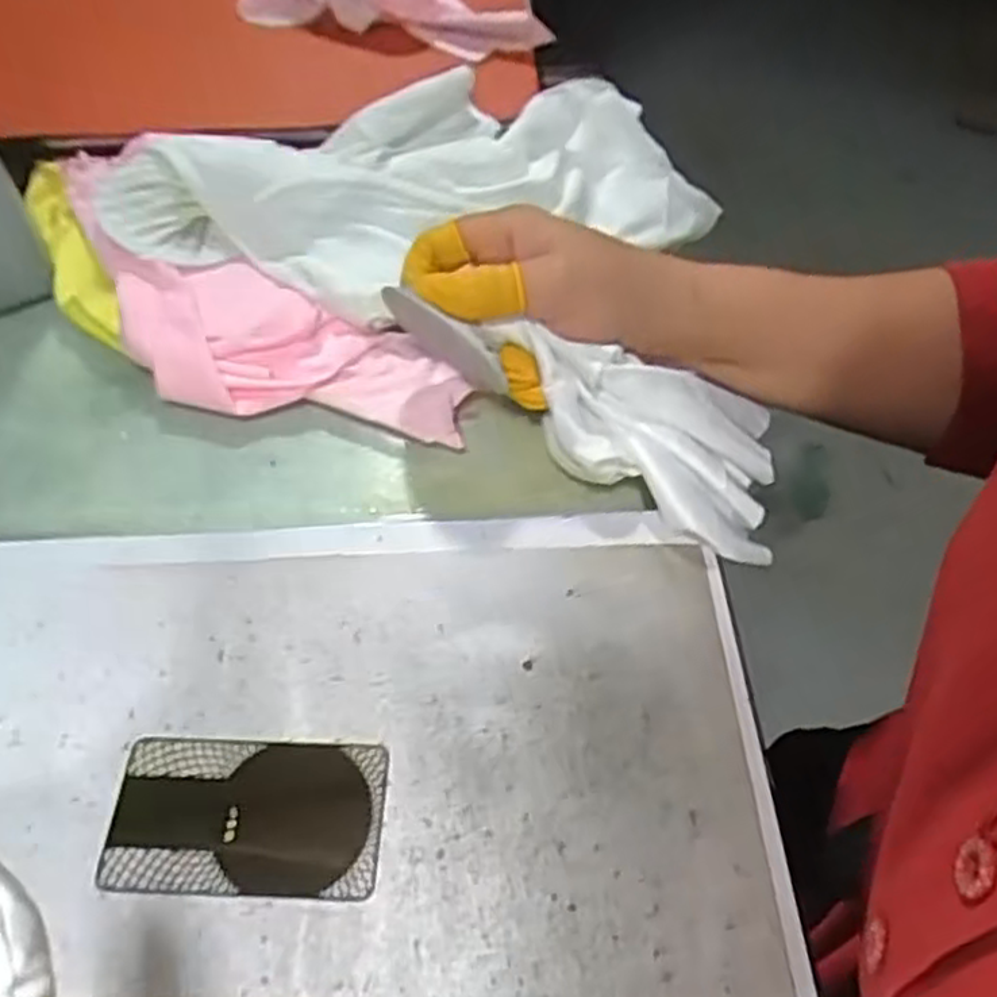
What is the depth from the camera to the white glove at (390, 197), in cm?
44.3
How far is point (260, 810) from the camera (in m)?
0.293
